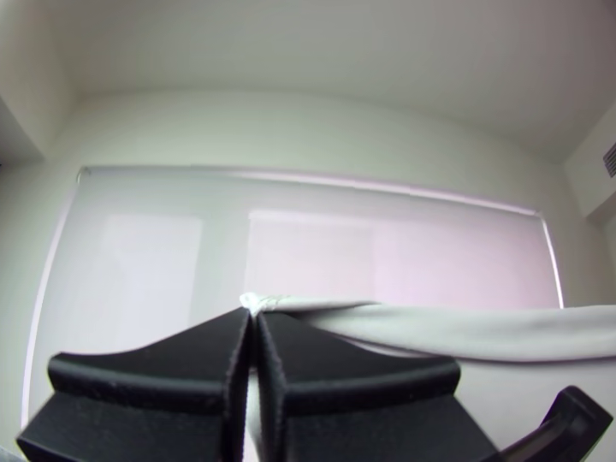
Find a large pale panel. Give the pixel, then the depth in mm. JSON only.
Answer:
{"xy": [375, 257], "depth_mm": 770}

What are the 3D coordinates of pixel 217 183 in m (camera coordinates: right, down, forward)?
(-0.252, -0.136, 0.801)

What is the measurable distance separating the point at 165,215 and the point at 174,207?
1.34 inches

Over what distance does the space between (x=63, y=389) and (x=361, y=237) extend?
77.8cm

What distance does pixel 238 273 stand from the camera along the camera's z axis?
704 millimetres

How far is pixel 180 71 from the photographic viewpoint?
0.895 metres

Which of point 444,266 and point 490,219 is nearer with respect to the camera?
point 444,266

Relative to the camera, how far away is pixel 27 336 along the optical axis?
0.519m

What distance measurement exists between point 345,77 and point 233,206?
0.616m

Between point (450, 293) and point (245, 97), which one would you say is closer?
point (450, 293)

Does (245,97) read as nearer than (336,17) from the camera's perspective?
No

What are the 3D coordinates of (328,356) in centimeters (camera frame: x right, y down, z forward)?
(0.5, 2.4, 5.4)

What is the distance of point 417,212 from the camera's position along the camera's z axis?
847mm

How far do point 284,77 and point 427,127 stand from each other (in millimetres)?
556

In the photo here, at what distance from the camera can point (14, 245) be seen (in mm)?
621

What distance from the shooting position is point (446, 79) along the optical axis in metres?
0.913

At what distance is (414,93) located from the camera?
0.984 m

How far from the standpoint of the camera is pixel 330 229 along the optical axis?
785mm
